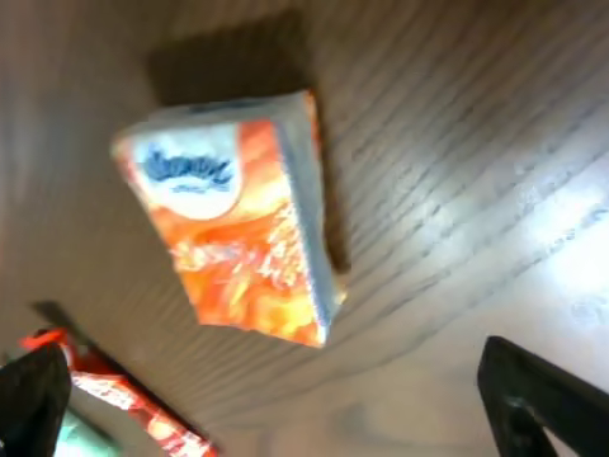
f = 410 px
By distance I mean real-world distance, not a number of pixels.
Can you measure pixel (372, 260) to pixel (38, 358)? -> Approximately 101 millimetres
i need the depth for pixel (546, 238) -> Approximately 120 millimetres
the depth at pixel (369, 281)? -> Approximately 149 millimetres
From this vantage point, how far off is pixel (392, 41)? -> Approximately 102 millimetres
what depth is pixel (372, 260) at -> Approximately 143 millimetres
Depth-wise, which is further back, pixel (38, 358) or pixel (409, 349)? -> Pixel (409, 349)
